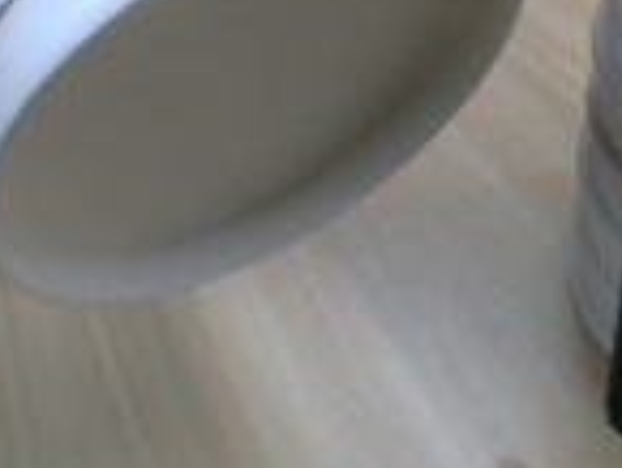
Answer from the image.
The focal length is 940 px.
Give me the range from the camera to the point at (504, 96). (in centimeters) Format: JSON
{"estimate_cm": 25.6}

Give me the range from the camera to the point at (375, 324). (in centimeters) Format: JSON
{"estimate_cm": 21.1}

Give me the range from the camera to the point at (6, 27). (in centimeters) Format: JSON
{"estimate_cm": 7.6}

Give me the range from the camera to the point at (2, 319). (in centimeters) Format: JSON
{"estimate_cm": 22.4}

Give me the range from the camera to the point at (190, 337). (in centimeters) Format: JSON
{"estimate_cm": 21.4}

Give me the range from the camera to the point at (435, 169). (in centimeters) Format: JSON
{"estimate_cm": 24.1}

